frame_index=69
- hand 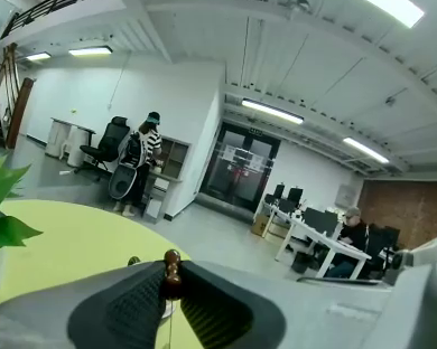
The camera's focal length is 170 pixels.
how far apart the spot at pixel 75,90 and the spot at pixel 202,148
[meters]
3.19 metres
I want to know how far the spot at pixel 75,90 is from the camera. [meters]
2.65 metres
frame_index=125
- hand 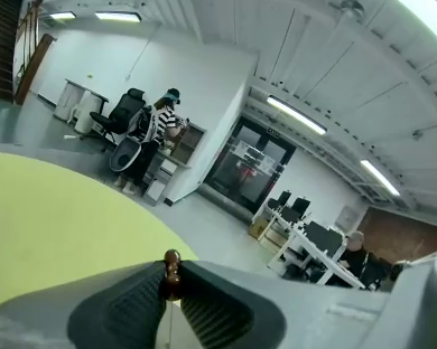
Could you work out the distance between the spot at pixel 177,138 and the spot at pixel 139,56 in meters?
1.84 metres
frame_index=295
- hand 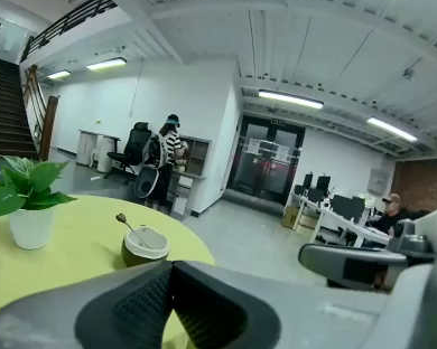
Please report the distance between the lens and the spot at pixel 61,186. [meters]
1.51 metres
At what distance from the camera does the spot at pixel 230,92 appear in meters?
2.83 metres
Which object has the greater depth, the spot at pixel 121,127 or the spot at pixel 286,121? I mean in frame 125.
the spot at pixel 286,121
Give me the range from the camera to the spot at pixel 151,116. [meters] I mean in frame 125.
1.86 metres
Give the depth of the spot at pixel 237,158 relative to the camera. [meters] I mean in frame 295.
4.88 metres
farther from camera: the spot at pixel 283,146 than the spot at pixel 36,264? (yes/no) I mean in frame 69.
yes
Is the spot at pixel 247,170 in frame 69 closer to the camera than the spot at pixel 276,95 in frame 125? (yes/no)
no
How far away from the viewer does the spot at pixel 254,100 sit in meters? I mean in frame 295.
4.03 metres
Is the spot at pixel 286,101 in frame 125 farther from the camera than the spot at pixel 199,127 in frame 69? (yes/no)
yes
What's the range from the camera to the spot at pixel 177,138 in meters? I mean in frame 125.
2.52 metres
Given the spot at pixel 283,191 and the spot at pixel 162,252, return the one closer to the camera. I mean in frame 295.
the spot at pixel 162,252
